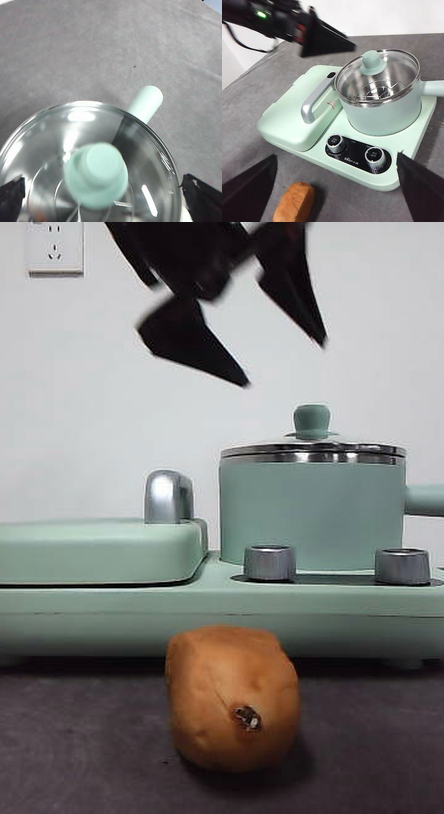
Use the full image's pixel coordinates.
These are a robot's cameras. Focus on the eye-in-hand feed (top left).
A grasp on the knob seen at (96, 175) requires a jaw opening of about 4.7 centimeters.
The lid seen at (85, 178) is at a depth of 16.7 centimeters.
